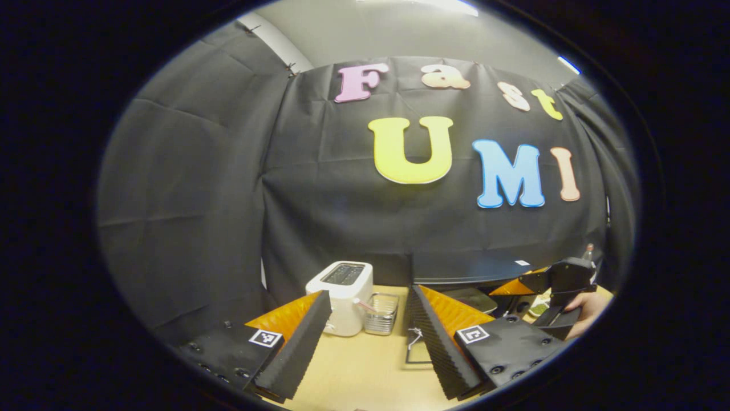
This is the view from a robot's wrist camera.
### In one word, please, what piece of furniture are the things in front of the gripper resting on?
Table

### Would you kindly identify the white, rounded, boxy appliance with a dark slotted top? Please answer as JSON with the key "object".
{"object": "toaster"}

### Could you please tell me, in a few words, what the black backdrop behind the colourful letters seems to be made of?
Black fabric

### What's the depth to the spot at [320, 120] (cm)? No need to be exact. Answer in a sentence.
Looking through the camera, the spot at [320, 120] is about 80 centimeters away.

